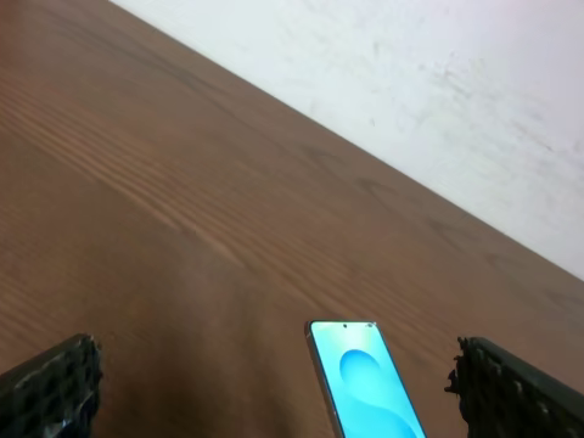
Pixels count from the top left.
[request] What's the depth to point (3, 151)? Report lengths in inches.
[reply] 11.4 in
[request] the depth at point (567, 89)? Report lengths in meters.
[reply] 0.521 m
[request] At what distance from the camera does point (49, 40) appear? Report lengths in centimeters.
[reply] 42.9 cm
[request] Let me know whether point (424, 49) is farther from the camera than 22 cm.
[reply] Yes
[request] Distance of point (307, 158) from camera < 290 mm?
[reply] No
